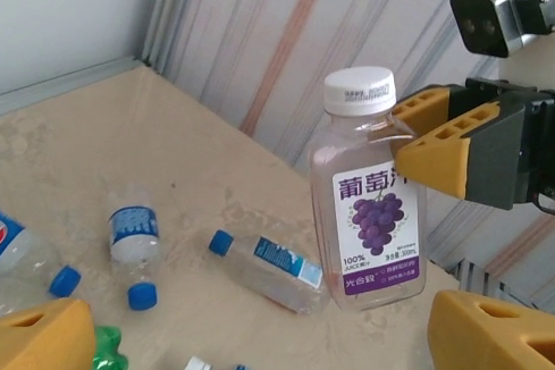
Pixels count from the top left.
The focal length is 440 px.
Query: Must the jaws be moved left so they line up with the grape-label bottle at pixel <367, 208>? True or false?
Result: false
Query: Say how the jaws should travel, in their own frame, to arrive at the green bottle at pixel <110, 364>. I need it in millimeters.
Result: left by 129 mm, down by 269 mm, forward by 196 mm
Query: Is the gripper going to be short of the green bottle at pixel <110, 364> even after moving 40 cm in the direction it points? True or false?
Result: false
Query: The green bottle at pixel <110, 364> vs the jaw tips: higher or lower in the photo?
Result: lower
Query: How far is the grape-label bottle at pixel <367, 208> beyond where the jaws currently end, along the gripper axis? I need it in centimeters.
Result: 15.4 cm
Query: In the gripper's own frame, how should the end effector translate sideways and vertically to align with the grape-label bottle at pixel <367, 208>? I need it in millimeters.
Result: right by 66 mm, down by 75 mm
